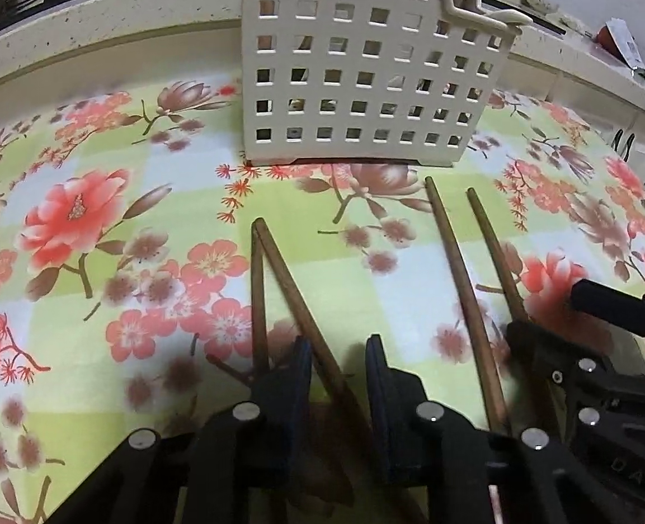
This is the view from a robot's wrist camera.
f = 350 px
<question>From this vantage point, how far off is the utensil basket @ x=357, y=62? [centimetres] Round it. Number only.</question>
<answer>15</answer>
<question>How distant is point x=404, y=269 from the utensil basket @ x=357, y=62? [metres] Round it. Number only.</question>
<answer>0.11</answer>
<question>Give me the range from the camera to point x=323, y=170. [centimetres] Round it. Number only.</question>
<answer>20</answer>
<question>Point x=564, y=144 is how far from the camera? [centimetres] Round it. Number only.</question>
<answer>29</answer>
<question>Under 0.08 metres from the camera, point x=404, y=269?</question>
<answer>no</answer>
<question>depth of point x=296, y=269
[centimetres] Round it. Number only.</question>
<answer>16</answer>
